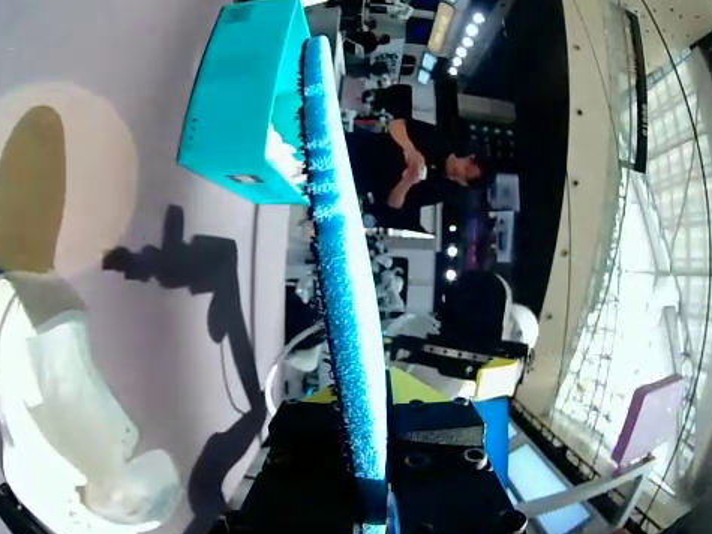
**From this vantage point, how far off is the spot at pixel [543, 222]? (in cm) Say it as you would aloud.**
Five hundred thirty-one centimetres

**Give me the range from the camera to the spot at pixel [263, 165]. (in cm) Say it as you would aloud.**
Forty centimetres

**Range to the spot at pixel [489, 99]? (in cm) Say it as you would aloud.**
Five hundred forty-six centimetres

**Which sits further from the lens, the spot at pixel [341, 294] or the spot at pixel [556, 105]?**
The spot at pixel [556, 105]

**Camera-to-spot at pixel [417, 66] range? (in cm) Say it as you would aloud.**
Five hundred seventy-three centimetres

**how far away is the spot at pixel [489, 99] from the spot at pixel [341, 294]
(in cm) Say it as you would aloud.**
Six hundred ninety-five centimetres

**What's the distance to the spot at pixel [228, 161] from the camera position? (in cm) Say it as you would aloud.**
Thirty-eight centimetres

